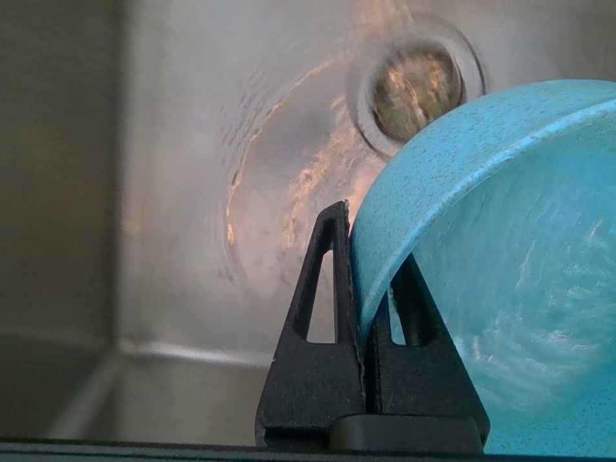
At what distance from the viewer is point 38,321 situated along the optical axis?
0.23 metres

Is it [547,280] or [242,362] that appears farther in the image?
[242,362]

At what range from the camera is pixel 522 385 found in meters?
0.14

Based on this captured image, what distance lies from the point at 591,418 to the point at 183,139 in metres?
0.33

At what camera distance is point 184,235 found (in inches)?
14.82

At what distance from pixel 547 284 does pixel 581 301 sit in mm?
12

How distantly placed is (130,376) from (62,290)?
0.14 m

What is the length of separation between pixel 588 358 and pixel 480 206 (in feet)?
0.21

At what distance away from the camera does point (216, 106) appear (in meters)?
0.35

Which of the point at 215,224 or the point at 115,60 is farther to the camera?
the point at 215,224

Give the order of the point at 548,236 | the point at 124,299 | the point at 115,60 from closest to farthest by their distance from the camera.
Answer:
the point at 548,236, the point at 115,60, the point at 124,299

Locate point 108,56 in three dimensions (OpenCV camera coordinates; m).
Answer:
(-0.141, -0.123, 0.291)

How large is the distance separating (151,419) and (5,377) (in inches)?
5.59

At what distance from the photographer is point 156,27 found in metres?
0.33

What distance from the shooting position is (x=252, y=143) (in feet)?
1.21

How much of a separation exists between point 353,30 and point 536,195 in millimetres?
270

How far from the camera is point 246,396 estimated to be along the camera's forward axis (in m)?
0.37

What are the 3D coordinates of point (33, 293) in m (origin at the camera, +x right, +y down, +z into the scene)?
(-0.151, 0.034, 0.224)

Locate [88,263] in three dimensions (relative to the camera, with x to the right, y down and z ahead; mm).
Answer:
(-155, 23, 291)

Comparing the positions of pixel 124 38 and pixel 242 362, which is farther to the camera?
pixel 242 362

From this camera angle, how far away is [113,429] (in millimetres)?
307

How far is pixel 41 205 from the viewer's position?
0.23 meters

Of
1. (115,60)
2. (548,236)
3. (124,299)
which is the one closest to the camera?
(548,236)
